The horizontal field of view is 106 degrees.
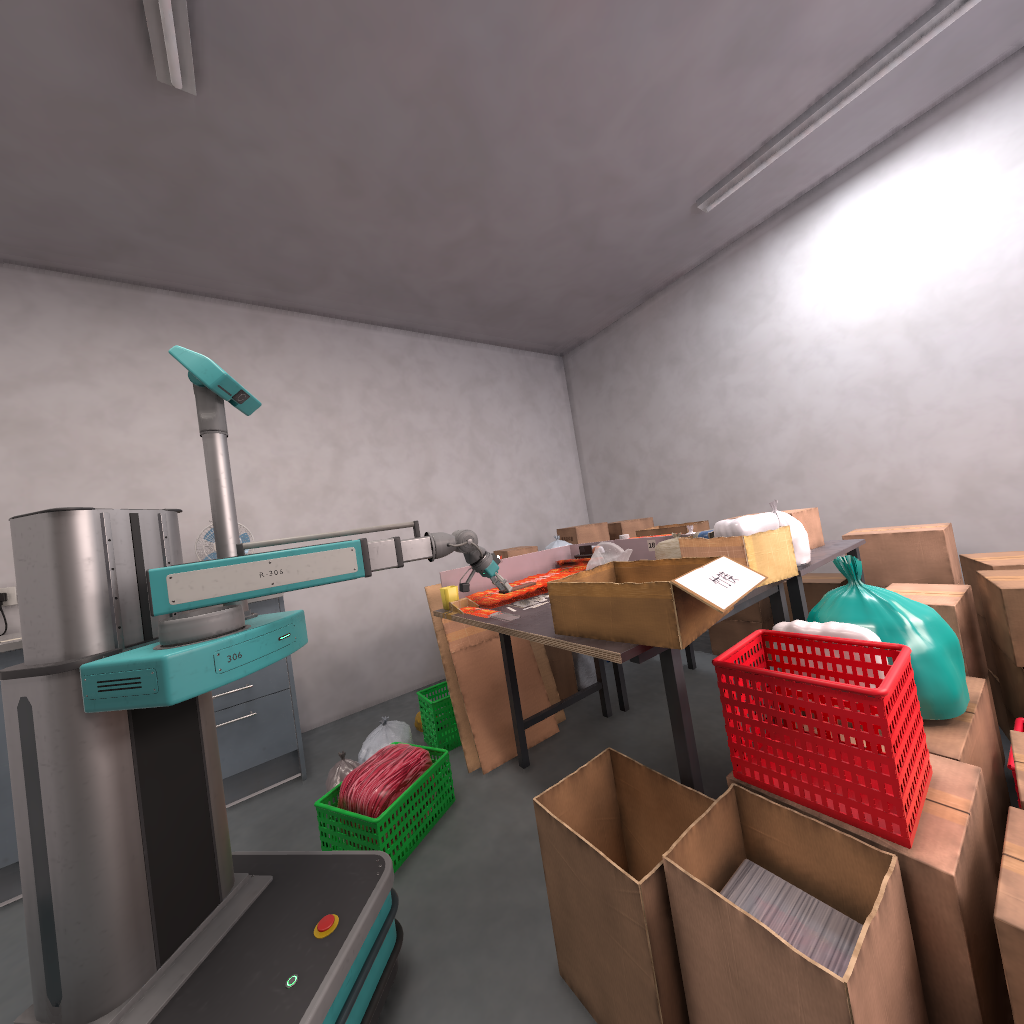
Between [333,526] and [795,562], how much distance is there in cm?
249.5

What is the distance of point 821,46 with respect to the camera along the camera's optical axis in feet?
4.93

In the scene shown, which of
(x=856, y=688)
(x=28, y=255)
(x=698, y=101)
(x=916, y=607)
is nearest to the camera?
(x=856, y=688)

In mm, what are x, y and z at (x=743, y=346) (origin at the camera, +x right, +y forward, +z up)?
(1560, 2607, 1116)

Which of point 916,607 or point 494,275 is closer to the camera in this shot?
point 916,607

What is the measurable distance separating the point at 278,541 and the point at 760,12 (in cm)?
236.4

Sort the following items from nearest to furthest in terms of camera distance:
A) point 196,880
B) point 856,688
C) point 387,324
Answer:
point 856,688 → point 196,880 → point 387,324

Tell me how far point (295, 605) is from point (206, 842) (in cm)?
167.1

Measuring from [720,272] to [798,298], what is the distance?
57.8cm

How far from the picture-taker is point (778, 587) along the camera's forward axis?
1.28 metres

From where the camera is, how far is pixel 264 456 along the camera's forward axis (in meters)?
2.41

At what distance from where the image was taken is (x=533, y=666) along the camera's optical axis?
2.00 metres

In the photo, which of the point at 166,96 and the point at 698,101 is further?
the point at 698,101

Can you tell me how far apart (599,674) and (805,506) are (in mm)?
1688

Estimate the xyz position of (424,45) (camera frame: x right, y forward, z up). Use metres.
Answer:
(-0.297, 1.314, 1.584)

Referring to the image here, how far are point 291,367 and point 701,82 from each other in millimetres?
2559

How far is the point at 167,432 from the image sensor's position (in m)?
2.16

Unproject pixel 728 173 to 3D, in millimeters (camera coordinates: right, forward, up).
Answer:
(1138, 2033, 1779)

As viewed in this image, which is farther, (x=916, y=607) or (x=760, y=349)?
(x=760, y=349)

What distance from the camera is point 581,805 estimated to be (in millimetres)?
983

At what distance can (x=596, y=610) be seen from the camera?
0.89 meters

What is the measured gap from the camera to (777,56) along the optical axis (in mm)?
1515

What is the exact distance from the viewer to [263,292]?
2380mm
